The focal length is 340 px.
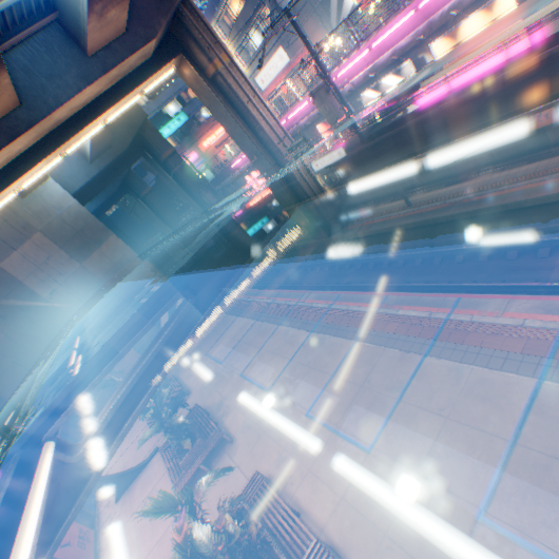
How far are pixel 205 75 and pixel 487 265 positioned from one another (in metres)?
16.4

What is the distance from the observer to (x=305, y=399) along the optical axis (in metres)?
11.9

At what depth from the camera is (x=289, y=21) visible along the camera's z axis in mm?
13996

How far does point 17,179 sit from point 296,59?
27094 millimetres

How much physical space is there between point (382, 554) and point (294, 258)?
70.3 feet

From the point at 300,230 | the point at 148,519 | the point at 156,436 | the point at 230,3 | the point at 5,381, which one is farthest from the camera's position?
the point at 230,3

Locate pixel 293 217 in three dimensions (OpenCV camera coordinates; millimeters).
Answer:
(1240, -4972, 28351)

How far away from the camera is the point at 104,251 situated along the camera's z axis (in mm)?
23784

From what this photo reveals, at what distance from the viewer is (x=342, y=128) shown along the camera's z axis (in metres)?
4.49

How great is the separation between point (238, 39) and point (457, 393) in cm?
4005

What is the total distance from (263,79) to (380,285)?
32330 mm

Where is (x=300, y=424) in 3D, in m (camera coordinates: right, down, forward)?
(0.72, 4.98, 11.17)

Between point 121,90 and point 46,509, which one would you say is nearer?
point 46,509

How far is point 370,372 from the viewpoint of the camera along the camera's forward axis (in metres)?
10.7

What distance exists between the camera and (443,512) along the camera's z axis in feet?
21.3

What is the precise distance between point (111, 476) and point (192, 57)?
68.7 ft

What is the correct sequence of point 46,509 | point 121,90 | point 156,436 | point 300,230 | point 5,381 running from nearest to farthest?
point 46,509 < point 121,90 < point 156,436 < point 5,381 < point 300,230

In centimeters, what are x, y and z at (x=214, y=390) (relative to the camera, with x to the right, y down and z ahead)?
(-334, 585, 1726)

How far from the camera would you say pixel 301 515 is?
8.60 metres

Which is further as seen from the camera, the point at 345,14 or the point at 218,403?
the point at 345,14

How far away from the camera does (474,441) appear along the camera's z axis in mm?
7084

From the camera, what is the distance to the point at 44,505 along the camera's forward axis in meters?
2.38
